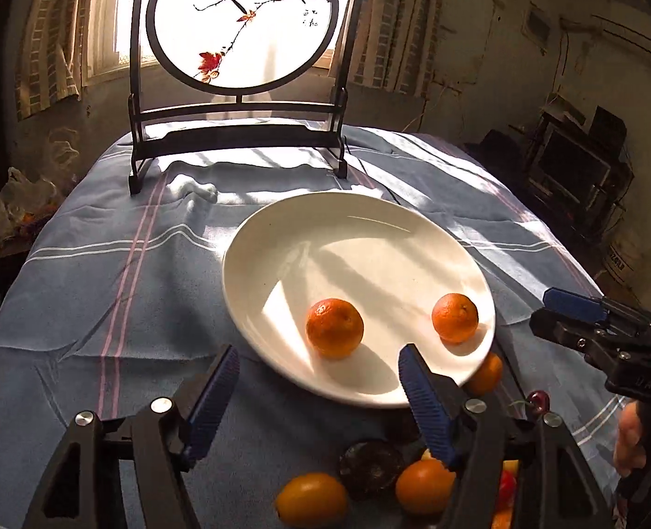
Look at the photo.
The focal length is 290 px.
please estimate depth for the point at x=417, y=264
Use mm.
It's 307 mm away.
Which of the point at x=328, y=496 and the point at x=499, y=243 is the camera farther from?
The point at x=499, y=243 is the farther one.
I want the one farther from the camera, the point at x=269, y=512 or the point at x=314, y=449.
Probably the point at x=314, y=449.
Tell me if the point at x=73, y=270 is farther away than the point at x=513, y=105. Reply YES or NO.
NO
